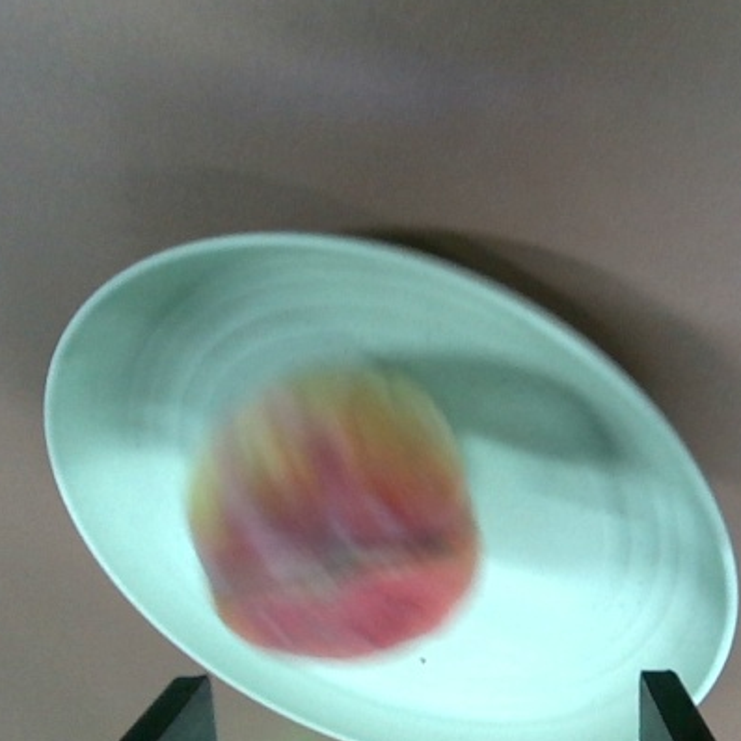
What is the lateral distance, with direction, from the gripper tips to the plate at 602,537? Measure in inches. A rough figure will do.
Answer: 2 right
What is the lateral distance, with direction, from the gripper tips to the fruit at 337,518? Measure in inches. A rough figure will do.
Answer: 1 left
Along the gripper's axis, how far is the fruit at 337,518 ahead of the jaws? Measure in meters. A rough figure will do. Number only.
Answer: 0.05
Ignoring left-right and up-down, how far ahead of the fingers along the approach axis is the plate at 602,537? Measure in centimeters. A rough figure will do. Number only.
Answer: 6
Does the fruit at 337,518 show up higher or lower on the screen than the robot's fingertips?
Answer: higher
